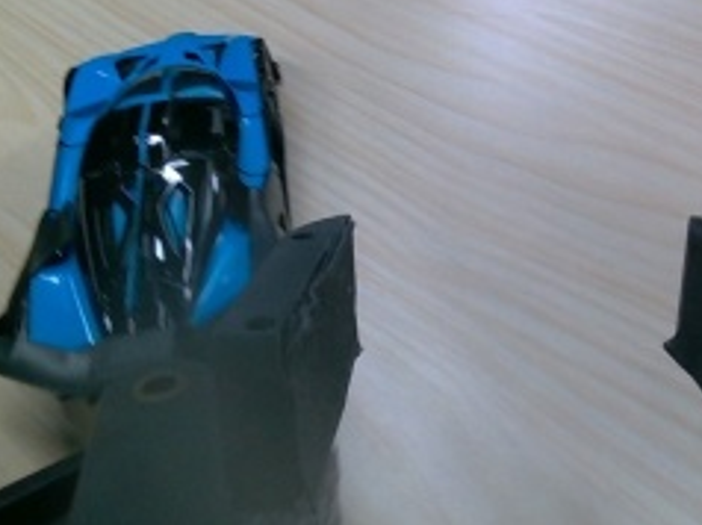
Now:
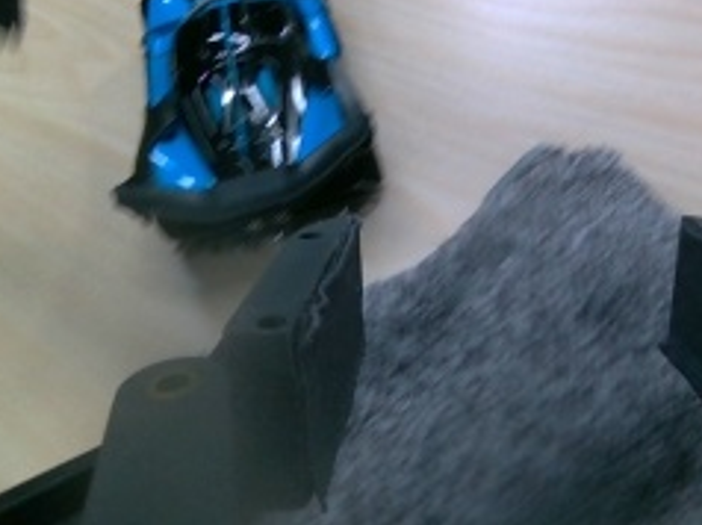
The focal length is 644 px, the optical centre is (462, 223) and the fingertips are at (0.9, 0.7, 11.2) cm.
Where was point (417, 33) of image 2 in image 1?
[369, 138]
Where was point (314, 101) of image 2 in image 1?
[227, 236]
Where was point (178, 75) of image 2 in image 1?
[84, 180]
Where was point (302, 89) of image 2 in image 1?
[216, 221]
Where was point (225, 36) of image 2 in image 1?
[141, 141]
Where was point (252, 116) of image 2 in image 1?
[153, 249]
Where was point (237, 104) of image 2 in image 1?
[137, 233]
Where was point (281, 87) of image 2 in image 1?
[193, 213]
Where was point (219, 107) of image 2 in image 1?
[119, 233]
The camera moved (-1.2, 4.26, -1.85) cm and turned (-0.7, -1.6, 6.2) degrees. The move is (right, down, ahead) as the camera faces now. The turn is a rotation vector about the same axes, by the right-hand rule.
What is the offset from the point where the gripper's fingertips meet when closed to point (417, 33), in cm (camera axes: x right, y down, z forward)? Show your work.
Same point in image 1: (369, 138)
Lens distortion: small
Without the rotation = (369, 138) rotated by (0.7, 1.6, -6.2) degrees = (378, 140)
Shift in y = 140 − 33 = 107 px
Pixels from centre = 140 − 223 = -83 px
Depth = (focal length × move down − pixels from centre × move ahead) ÷ shift = (644 × 4.26 − (-83) × (-1.85)) ÷ 107 = (2743.44 − 153.55) ÷ 107 = 2589.89 ÷ 107 = 24.2 cm
Right of the camera = (x − centre x) × depth ÷ focal length = (417 − 462) × 24.2 ÷ 644 = -1.7 cm
Down from the camera = (y − centre y) × depth ÷ focal length = (33 − 223) × 24.2 ÷ 644 = -7.1 cm
From the fingertips = (right, down, depth) − fingertips = (-1.7, -7.1, 24.2) − (0.9, 0.7, 11.2) = (-2.6, -7.8, 13.0) cm
Would closing now pinch that exact spot? no
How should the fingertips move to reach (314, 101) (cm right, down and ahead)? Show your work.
Same point in image 1: (227, 236)
Lens distortion: small
Without the rotation = (227, 236) rotated by (0.7, 1.6, -6.2) degrees = (250, 252)
Shift in y = 252 − 101 = 151 px
Pixels from centre = 252 − 223 = 29 px
Depth = (focal length × move down − pixels from centre × move ahead) ÷ shift = (644 × 4.26 − 29 × (-1.85)) ÷ 151 = (2743.44 − (-53.65)) ÷ 151 = 2797.09 ÷ 151 = 18.5 cm
Right of the camera = (x − centre x) × depth ÷ focal length = (314 − 462) × 18.5 ÷ 644 = -4.3 cm
Down from the camera = (y − centre y) × depth ÷ focal length = (101 − 223) × 18.5 ÷ 644 = -3.5 cm
From the fingertips = (right, down, depth) − fingertips = (-4.3, -3.5, 18.5) − (0.9, 0.7, 11.2) = (-5.2, -4.2, 7.3) cm
Would closing now pinch that exact spot? no
